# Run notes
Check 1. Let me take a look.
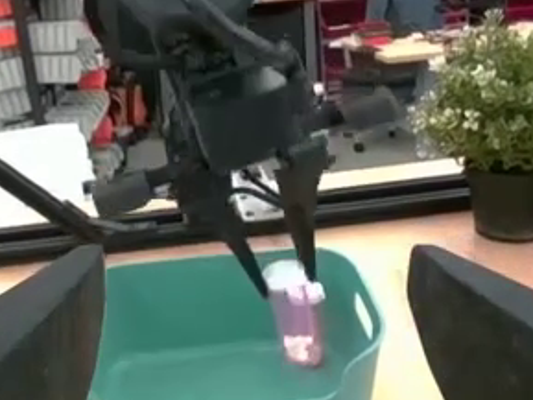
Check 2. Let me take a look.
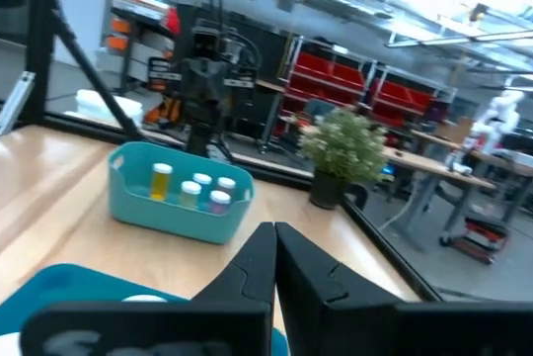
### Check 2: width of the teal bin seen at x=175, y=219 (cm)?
18 cm

